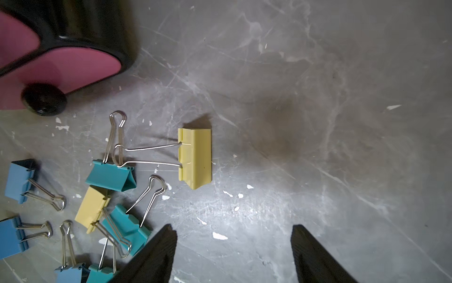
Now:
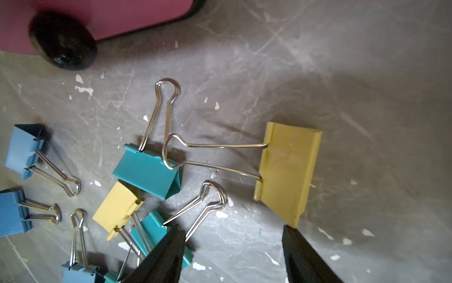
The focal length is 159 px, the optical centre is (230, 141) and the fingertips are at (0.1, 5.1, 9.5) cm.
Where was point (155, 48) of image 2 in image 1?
[107, 92]
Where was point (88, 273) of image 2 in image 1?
[76, 268]
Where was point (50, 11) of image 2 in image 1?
[34, 83]
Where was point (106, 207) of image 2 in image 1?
[83, 208]
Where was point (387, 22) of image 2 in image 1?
[229, 61]
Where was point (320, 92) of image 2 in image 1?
[205, 104]
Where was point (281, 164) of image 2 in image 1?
[189, 153]
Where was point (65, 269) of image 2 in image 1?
[57, 271]
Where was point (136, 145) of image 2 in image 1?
[101, 159]
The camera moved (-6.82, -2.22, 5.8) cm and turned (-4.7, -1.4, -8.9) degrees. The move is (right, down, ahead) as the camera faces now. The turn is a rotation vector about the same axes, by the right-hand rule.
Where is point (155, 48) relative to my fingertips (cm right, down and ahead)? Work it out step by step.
In image 1: (107, 92)
Lens distortion: small
Corrected for the turn = (107, 92) rotated by (4.7, 1.4, 8.9) degrees = (119, 60)
Shift in x = 119 − 155 = -36 px
Pixels from centre = 119 − 230 = -111 px
Depth = (focal length × move right − pixels from centre × move ahead) / shift = (159 × (-6.82) − (-111) × 5.8) / (-36) = (-1084.38 − (-643.8)) / (-36) = -440.58 / (-36) = 12.2 cm
Right of the camera ≈ -5.7 cm
Down from the camera ≈ -6.8 cm
Offset = (right, down, depth) − fingertips = (-5.7, -6.8, 12.2) − (0.1, 5.1, 9.5) = (-5.8, -11.9, 2.7) cm
Between the fingers? no
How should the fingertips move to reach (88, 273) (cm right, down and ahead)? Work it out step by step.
In image 1: (76, 268)
Lens distortion: small
Corrected for the turn = (76, 268) rotated by (4.7, 1.4, 8.9) degrees = (76, 223)
Shift in y = 223 − 273 = -50 px
Pixels from centre = 223 − 141 = 82 px
Depth = (focal length × move down − pixels from centre × move ahead) / shift = (159 × (-2.22) − 82 × 5.8) / (-50) = (-352.98 − 475.6) / (-50) = -828.58 / (-50) = 16.6 cm
Right of the camera ≈ -14.8 cm
Down from the camera ≈ 12.8 cm
Offset = (right, down, depth) − fingertips = (-14.8, 12.8, 16.6) − (0.1, 5.1, 9.5) = (-14.9, 7.7, 7.1) cm
Between the fingers? no
